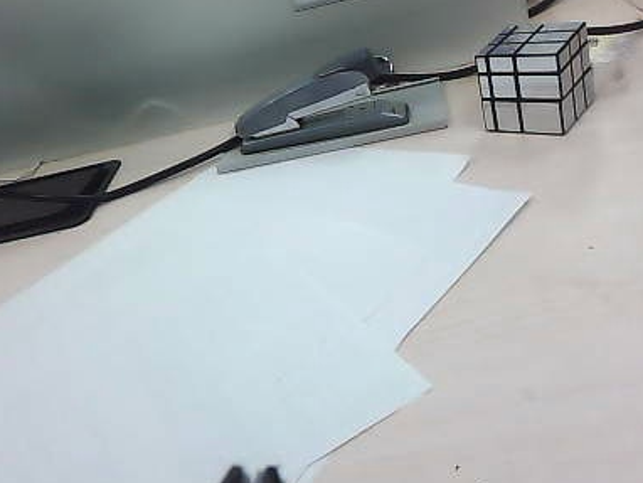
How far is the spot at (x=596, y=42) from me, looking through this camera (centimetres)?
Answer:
Estimated at 59.0 centimetres.
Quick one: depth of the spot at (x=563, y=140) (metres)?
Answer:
Maybe 0.497 metres.
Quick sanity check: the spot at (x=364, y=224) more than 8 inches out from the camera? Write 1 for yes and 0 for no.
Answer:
1
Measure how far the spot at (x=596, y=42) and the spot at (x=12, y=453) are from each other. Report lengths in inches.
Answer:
Best guess: 19.4 inches.
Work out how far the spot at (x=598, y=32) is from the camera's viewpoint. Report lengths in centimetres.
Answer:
Somewhere near 62.7 centimetres.
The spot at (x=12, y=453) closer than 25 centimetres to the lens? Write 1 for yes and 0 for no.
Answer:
0
